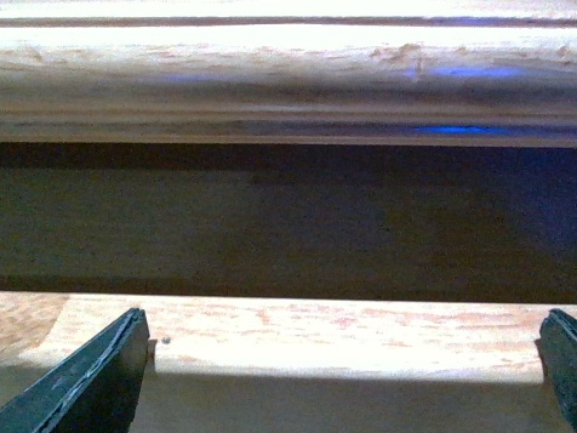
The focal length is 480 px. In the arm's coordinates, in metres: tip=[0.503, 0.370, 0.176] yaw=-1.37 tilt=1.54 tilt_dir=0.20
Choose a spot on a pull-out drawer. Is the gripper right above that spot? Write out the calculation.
Pull-out drawer: pixel (337, 371)
Spot straight below the gripper: (339, 352)
Gap right in the image ≈ -0.001 m
Gap up in the image ≈ -0.004 m
Image right, in the arm's axes = (cos(yaw), sin(yaw)) = (cos(-1.37), sin(-1.37)) = (0.199, -0.980)
Image up, in the arm's axes = (-sin(yaw), cos(yaw)) = (0.980, 0.199)
Move = gap right × image right + gap up × image up = -0.001 × (0.199, -0.980) + (-0.004) × (0.980, 0.199) = (-0.004, 0.000) m
Target = tip + move = (0.503, 0.370) + (-0.004, 0.000) = (0.499, 0.370) m
Length of the move = √((-0.004)² + 0.000²) = 0.004 m
Lined up (within 0.02 m)? 0.004 < 0.02, so yes
